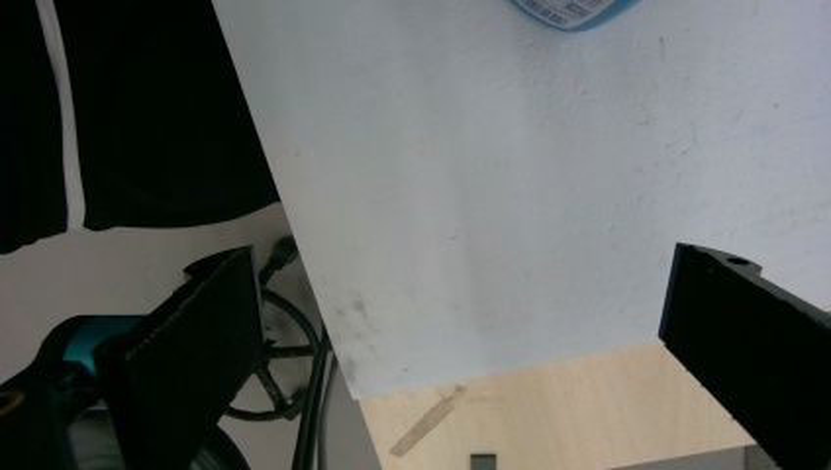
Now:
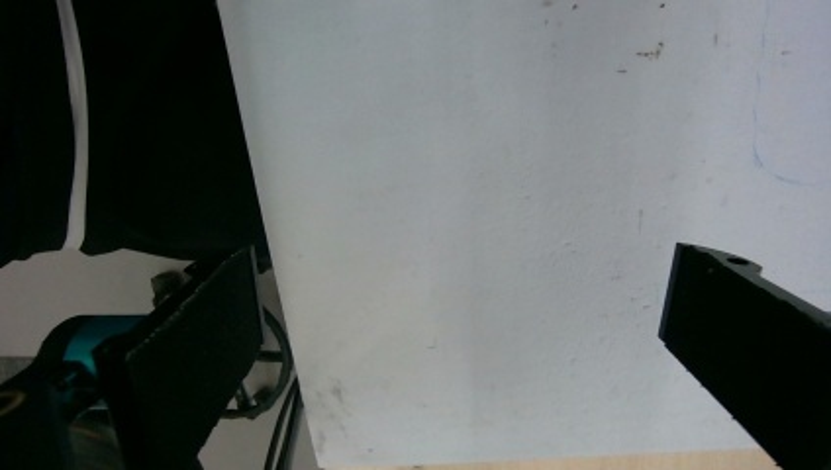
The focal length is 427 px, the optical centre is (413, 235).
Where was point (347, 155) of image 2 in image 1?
[330, 32]
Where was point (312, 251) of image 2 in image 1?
[310, 148]
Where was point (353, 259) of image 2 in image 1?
[354, 149]
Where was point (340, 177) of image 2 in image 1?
[326, 58]
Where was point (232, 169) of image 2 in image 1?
[220, 103]
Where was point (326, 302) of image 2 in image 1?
[332, 204]
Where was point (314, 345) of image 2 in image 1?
[327, 256]
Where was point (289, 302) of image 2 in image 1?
[293, 211]
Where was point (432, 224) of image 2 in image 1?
[432, 94]
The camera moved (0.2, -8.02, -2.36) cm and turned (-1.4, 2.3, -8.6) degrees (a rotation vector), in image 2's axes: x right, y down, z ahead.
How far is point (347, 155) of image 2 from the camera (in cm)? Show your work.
Same point in image 1: (330, 32)
Lens distortion: small
With the camera's turn undone = (330, 32) rotated by (1.4, -2.3, 8.6) degrees = (344, 6)
Shift in y = 6 - 155 = -149 px
Pixels from centre = 6 - 235 = -229 px
Depth = (focal length * move down - pixels from centre * move ahead) / shift = (427 * (-8.02) - (-229) * (-2.36)) / (-149) = (-3424.54 - 540.44) / (-149) = -3964.98 / (-149) = 26.6 cm
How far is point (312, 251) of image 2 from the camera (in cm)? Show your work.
Same point in image 1: (310, 148)
Lens distortion: small
With the camera's turn undone = (310, 148) rotated by (1.4, -2.3, 8.6) degrees = (306, 120)
Shift in y = 120 - 251 = -131 px
Pixels from centre = 120 - 235 = -115 px
Depth = (focal length * move down - pixels from centre * move ahead) / shift = (427 * (-8.02) - (-115) * (-2.36)) / (-131) = (-3424.54 - 271.4) / (-131) = -3695.94 / (-131) = 28.2 cm
